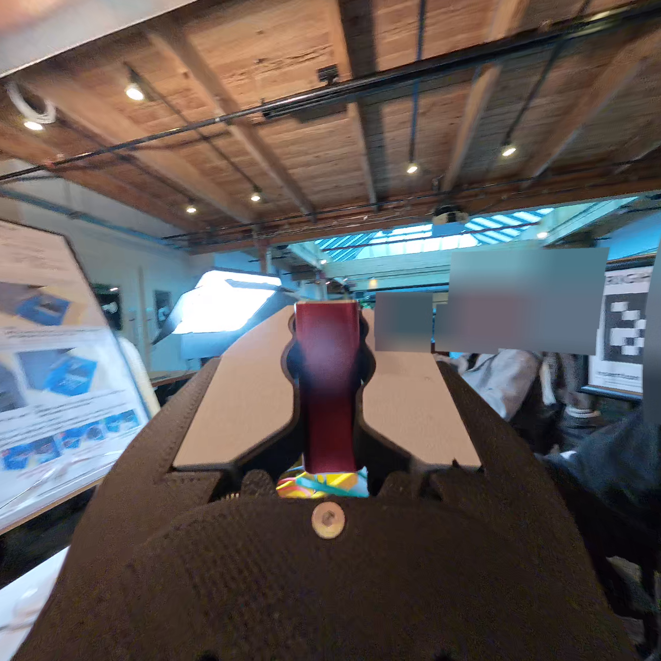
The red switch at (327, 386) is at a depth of 0.3 feet.
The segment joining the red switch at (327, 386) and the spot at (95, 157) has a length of 16.7 feet.
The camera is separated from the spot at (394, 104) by 9.9 feet.
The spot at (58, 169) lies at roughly 11.7 feet from the camera.
